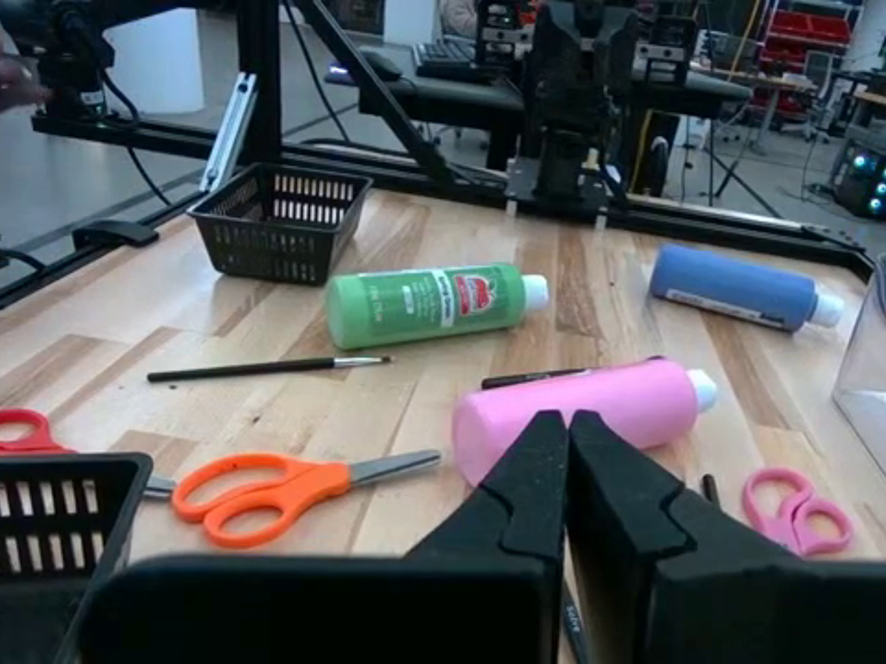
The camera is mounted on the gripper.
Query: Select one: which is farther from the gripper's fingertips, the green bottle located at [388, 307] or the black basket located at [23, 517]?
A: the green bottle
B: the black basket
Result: A
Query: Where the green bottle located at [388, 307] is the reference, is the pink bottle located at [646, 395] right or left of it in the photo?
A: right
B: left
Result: A
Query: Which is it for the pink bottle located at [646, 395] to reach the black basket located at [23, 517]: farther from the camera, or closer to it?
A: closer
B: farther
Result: A
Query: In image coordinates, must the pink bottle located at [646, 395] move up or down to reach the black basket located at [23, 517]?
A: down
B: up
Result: A
